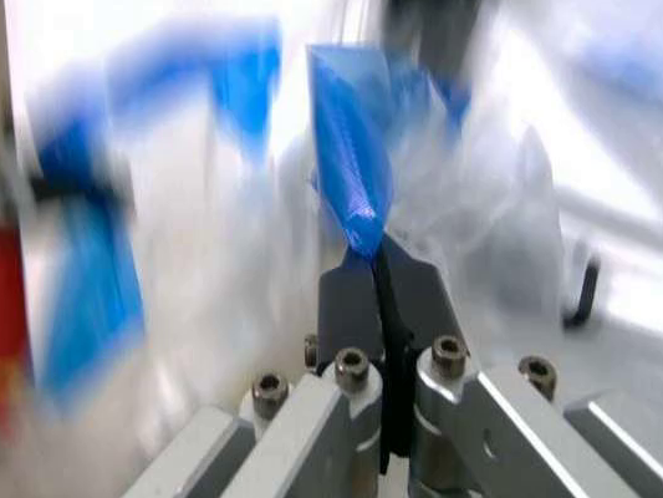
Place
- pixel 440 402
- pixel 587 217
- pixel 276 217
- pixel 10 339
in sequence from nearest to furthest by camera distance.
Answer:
1. pixel 440 402
2. pixel 587 217
3. pixel 276 217
4. pixel 10 339

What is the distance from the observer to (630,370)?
0.685ft

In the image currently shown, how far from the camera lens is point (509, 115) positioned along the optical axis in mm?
250

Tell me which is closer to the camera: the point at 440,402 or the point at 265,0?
the point at 440,402

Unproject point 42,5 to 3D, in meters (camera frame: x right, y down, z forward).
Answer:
(-0.450, -0.284, 0.623)

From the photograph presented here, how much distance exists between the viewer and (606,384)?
0.22 meters

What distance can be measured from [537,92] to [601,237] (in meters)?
0.07

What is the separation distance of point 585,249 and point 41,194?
0.27 metres

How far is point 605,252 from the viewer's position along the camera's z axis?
0.21 m

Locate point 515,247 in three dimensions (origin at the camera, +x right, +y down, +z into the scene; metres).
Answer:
(0.111, -0.001, 0.245)

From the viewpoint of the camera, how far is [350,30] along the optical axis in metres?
0.34

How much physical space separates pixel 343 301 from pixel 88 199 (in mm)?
123

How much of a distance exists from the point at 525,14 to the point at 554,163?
0.284 ft

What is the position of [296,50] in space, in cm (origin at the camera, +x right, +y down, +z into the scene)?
(-3.2, -13.5, 36.9)

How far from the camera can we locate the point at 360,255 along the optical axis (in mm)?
125

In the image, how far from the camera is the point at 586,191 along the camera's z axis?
0.729ft

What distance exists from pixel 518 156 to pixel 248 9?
0.925ft

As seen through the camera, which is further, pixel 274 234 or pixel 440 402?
pixel 274 234

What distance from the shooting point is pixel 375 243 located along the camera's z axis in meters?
0.13

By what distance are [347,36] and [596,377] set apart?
0.846 feet

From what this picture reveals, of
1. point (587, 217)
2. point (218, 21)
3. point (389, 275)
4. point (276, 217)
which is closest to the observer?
point (389, 275)

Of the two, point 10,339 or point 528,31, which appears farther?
point 10,339

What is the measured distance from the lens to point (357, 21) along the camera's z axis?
1.101 ft
